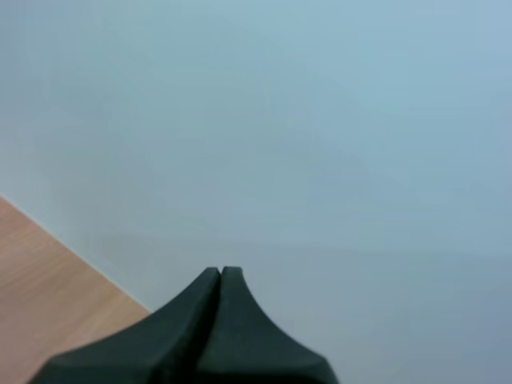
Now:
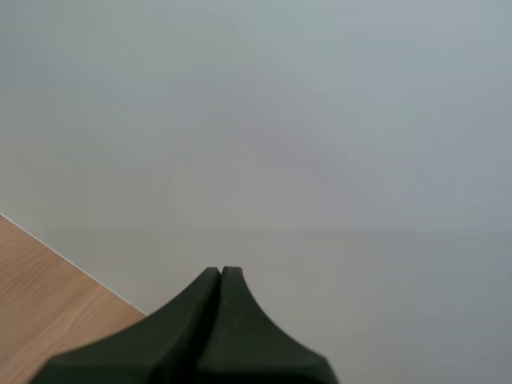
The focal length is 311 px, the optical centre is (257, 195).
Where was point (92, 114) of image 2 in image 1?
[121, 120]
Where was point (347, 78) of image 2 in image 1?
[400, 86]
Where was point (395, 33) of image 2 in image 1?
[460, 34]
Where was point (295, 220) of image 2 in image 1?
[333, 237]
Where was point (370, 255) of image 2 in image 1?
[415, 278]
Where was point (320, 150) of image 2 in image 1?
[364, 164]
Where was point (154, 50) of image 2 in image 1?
[187, 55]
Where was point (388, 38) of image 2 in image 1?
[451, 40]
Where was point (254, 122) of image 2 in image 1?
[292, 132]
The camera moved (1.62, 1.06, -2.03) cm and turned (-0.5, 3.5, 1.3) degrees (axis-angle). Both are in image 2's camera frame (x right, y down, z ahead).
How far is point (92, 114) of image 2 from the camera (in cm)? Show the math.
In image 1: (121, 120)
Lens distortion: small
With the camera's turn undone = (121, 120) rotated by (0.5, -3.5, -1.3) degrees = (96, 118)
Parallax in x = 96 - 92 = 4 px, too small to triangulate
Estimated depth ≈ 35.5 cm
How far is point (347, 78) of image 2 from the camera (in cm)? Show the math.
In image 1: (400, 86)
Lens distortion: small
With the camera's turn undone = (400, 86) rotated by (0.5, -3.5, -1.3) degrees = (376, 83)
Parallax in x = 376 - 347 = 29 px
Pixels from centre = 376 - 257 = 119 px
Depth = (focal length * move right - pixels from centre * move ahead) / parallax = (311 * 1.62 - 119 * (-2.03)) / 29 = (503.82 - (-241.57)) / 29 = 745.39 / 29 = 25.7 cm
